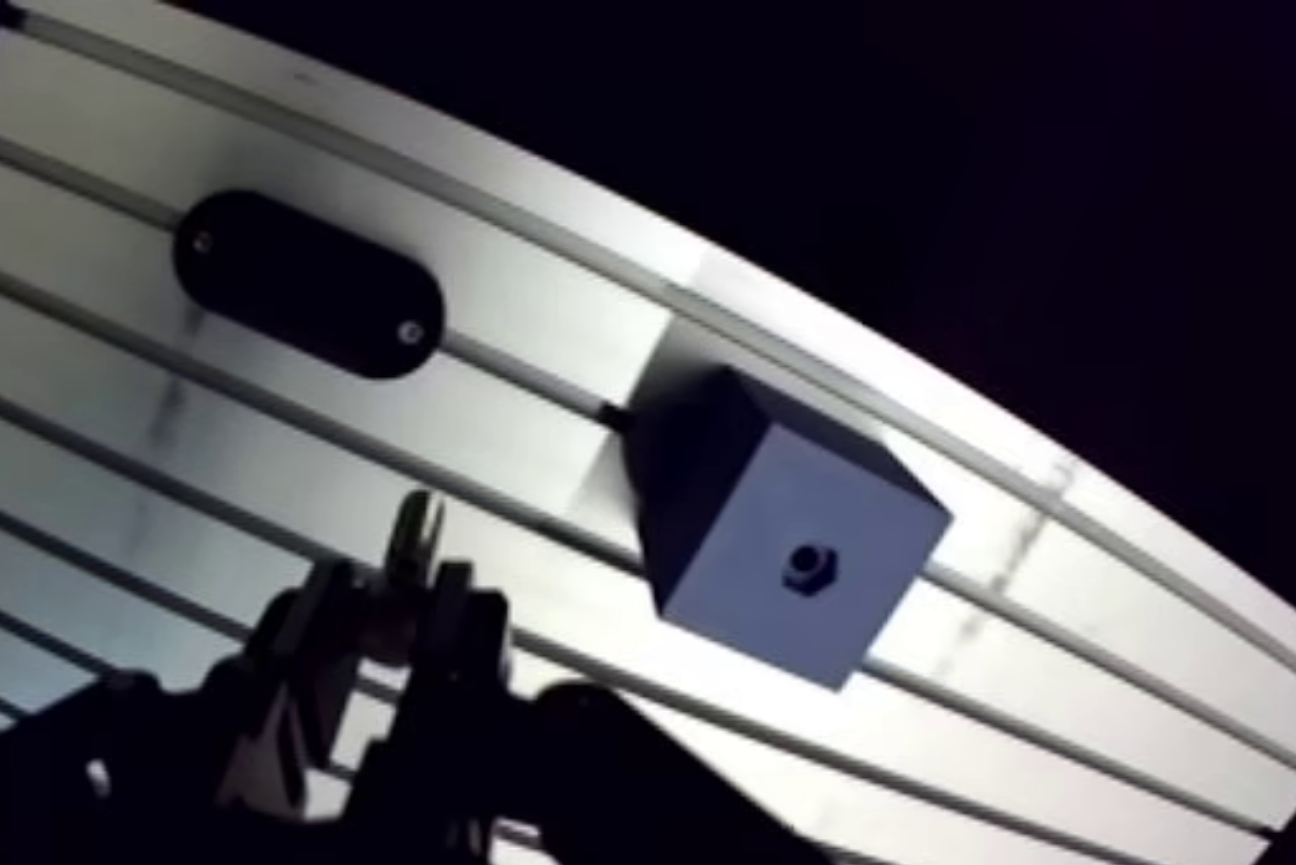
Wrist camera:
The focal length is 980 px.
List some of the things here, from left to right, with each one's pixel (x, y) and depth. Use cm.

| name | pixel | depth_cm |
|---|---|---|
| black oval plate | [295, 277] | 32.2 |
| gray cube block | [787, 536] | 30.3 |

